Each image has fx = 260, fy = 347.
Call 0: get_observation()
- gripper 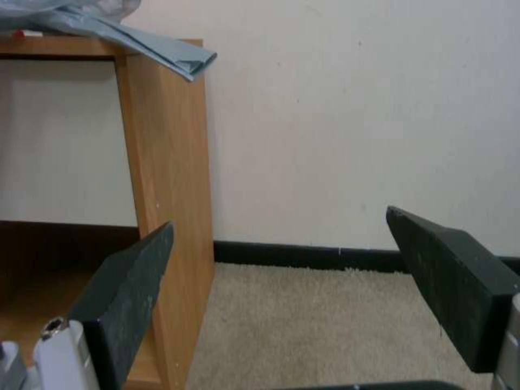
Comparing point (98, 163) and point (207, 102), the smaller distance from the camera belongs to point (98, 163).
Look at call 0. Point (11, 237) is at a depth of 539 millimetres.
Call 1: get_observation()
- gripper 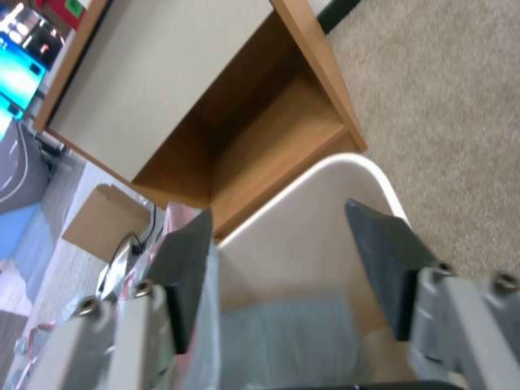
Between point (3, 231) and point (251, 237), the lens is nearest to point (251, 237).
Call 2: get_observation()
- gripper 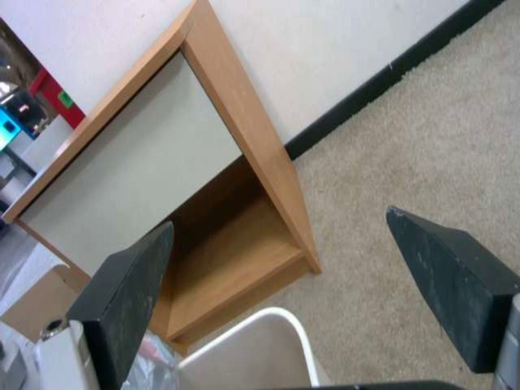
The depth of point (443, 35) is 744 millimetres.
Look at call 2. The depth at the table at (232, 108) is 439 millimetres.
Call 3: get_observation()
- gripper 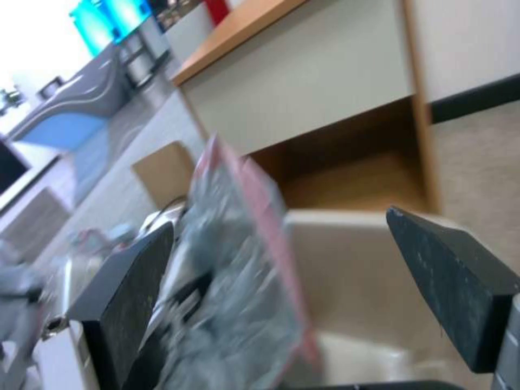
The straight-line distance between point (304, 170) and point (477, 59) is 474 millimetres.
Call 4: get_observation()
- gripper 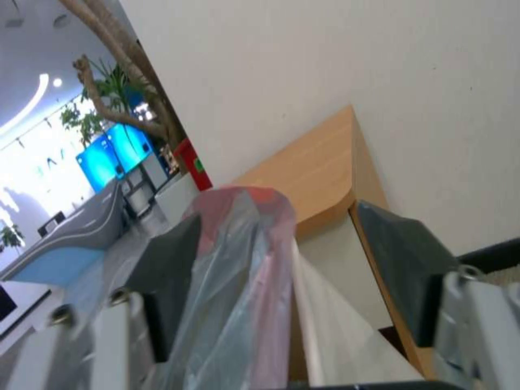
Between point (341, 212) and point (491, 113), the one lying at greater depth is point (491, 113).
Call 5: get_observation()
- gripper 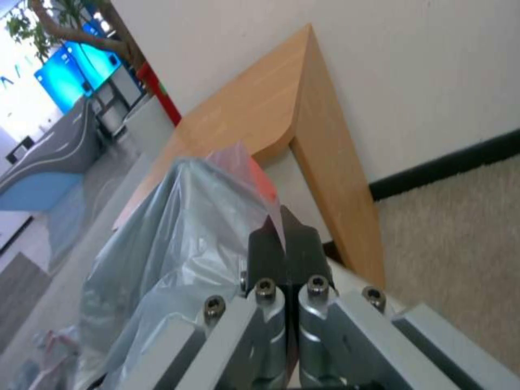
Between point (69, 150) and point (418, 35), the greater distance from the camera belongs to point (69, 150).
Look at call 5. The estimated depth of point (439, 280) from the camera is 565 millimetres.
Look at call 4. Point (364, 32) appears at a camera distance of 565 millimetres.
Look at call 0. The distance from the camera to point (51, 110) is 302 millimetres.
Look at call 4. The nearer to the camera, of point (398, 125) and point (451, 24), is point (451, 24).
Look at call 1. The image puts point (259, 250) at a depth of 320 millimetres.
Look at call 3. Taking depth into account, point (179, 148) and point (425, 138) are 912 millimetres apart.
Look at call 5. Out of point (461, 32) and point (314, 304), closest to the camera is point (314, 304).
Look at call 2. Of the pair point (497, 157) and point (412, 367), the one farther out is point (497, 157).
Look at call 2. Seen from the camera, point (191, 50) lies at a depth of 363 millimetres.
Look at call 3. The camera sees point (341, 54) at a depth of 391 millimetres.
